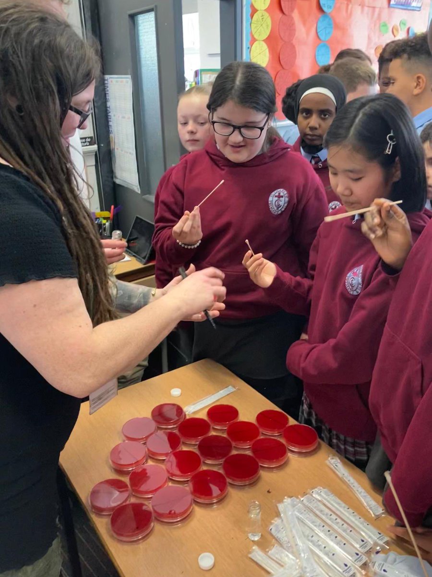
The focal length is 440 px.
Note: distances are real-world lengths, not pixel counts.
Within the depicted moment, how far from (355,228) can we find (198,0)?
10.2 feet

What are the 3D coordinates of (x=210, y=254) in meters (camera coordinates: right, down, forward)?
(-0.02, -0.11, 1.50)

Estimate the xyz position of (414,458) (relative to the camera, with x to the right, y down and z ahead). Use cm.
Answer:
(35, 30, 78)

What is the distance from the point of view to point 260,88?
1321 millimetres

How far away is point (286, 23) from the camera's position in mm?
2695

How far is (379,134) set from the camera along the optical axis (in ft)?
3.35

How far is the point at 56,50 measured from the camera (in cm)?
68

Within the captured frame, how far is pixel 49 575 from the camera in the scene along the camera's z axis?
90cm

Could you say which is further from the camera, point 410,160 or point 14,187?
point 410,160

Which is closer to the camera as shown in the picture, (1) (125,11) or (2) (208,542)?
(2) (208,542)

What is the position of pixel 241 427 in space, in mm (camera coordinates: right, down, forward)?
(67, 368, 1175)

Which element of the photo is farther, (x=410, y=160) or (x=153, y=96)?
(x=153, y=96)

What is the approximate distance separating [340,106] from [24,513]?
1675 mm

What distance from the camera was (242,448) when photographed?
3.71 feet

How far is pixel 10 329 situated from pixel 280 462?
72 centimetres

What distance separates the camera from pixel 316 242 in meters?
1.33

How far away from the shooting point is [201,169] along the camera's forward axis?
1494mm

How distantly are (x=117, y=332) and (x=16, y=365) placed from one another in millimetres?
182

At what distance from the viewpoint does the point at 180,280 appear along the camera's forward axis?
3.78ft

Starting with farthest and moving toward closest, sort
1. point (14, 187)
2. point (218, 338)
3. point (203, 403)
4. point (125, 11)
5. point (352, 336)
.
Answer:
point (125, 11), point (218, 338), point (203, 403), point (352, 336), point (14, 187)

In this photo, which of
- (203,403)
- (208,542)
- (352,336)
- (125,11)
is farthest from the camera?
(125,11)

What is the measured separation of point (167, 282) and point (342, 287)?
753mm

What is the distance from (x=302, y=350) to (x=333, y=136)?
1.86 feet
